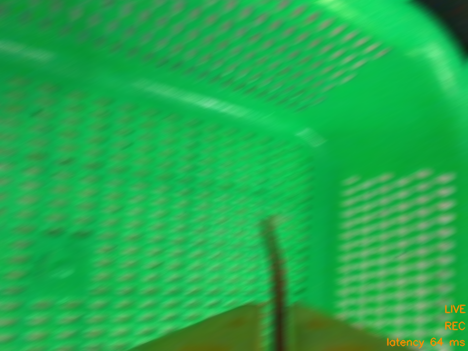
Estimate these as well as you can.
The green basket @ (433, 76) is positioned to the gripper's right.
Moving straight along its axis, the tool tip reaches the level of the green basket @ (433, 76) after 0.12m.
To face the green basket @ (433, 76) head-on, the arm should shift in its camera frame up.
